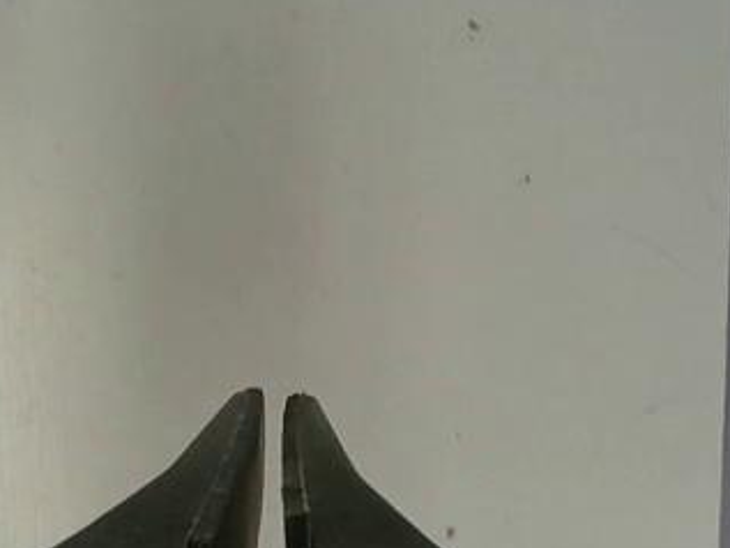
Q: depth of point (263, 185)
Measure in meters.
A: About 0.453 m.
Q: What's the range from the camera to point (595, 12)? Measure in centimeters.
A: About 55.0 cm.
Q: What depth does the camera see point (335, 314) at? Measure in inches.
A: I'd estimate 18.6 in.
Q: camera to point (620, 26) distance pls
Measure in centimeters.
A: 55.9 cm, roughly.
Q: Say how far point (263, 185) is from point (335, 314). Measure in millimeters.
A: They're about 77 mm apart.
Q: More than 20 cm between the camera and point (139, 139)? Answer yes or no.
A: yes
